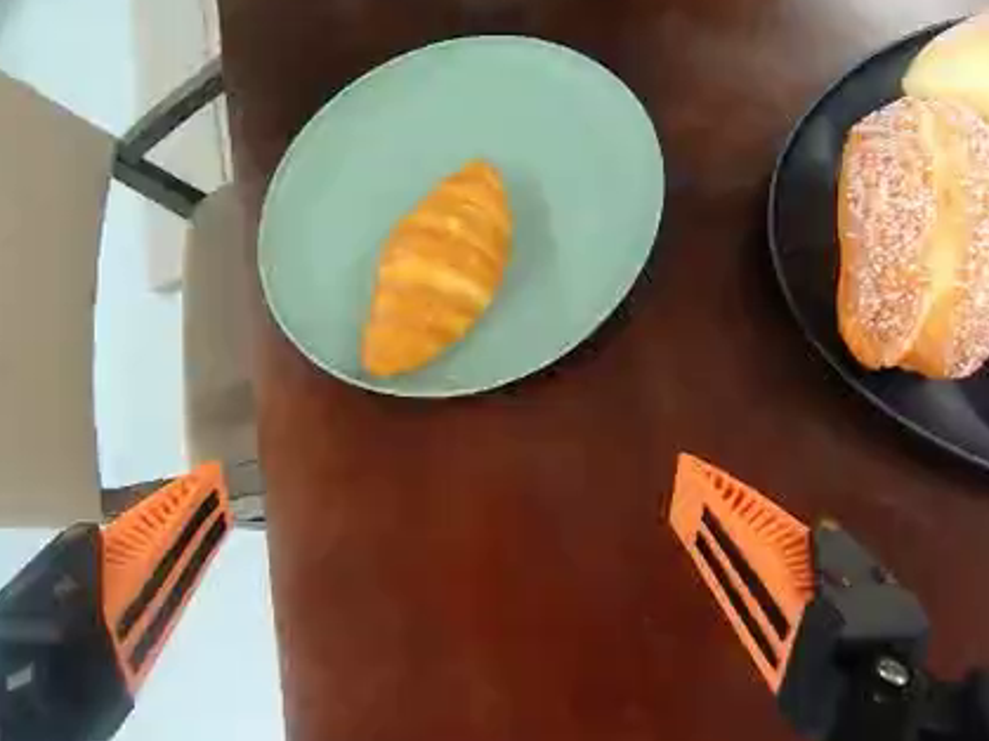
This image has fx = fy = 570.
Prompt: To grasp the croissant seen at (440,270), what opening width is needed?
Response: My estimate is 6.6cm.

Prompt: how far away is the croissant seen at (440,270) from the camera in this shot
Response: Depth: 30.5cm.

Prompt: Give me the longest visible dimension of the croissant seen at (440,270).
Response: Best guess, 13.3cm.

